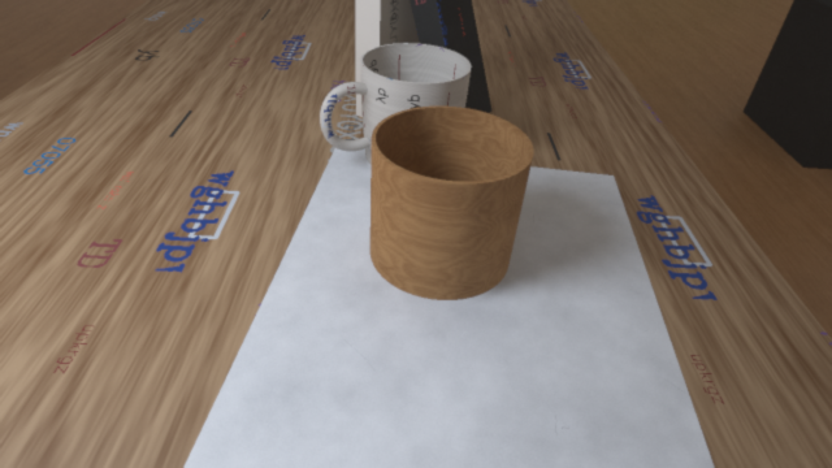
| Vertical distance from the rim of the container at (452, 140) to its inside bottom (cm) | 9.2 |
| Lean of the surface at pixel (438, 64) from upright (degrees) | 1 |
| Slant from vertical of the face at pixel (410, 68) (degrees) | 2 |
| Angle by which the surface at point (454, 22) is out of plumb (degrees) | 21 |
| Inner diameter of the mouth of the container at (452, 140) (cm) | 10.1 |
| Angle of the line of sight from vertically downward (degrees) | 53 |
